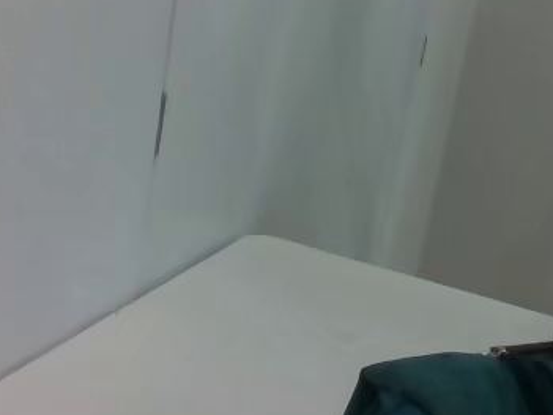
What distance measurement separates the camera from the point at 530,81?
5.251 ft

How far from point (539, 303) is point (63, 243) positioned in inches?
50.52

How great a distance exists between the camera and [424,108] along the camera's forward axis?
1418 mm

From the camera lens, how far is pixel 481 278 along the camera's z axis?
5.616 ft

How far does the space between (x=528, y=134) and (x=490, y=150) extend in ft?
0.23

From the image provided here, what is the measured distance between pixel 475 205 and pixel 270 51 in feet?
3.22

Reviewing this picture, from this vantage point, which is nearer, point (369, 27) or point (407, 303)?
point (407, 303)

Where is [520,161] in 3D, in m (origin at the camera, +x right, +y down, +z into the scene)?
(0.420, -0.079, 1.638)

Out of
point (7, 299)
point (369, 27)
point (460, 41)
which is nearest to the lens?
point (7, 299)

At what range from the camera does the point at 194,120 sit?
26.70 inches

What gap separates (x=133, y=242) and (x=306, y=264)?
0.706 ft

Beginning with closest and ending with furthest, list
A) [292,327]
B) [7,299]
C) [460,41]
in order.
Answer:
[7,299], [292,327], [460,41]

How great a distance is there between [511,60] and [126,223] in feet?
3.68

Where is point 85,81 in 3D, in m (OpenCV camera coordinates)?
(-0.104, -0.069, 0.530)

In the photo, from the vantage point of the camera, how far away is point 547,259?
1667mm

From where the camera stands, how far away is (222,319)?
26.74 inches

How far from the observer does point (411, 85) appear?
4.252ft

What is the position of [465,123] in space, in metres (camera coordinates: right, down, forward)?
(0.328, -0.145, 1.652)

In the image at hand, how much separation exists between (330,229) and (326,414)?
0.53m

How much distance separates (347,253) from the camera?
1210 millimetres

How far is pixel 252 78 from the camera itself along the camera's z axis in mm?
757

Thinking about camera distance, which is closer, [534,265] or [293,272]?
[293,272]

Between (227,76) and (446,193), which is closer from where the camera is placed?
(227,76)
